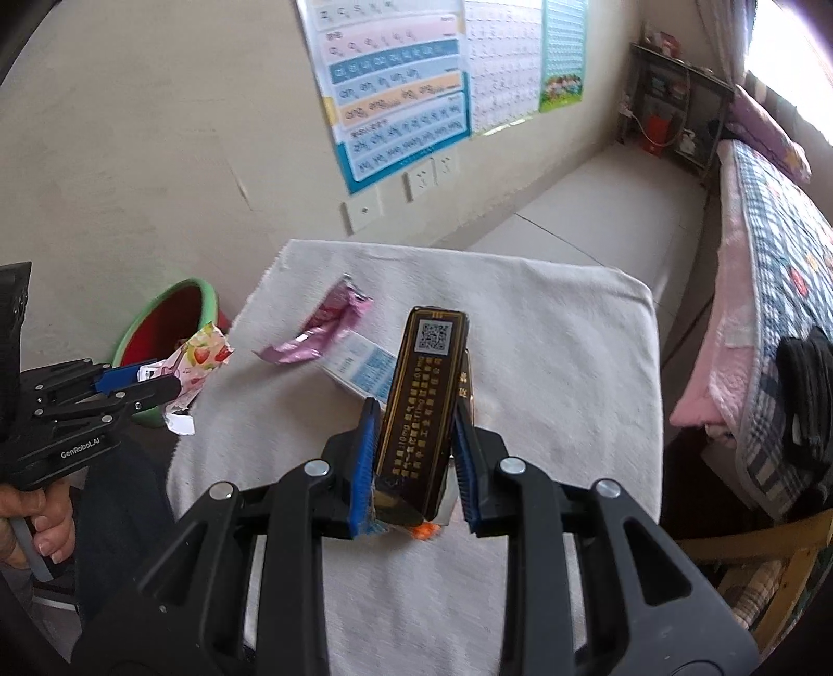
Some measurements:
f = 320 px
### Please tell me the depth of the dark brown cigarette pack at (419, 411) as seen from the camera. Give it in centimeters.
The dark brown cigarette pack at (419, 411) appears at a camera distance of 10.7 cm.

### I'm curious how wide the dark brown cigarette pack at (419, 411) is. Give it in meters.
For the dark brown cigarette pack at (419, 411), the width is 0.024 m.

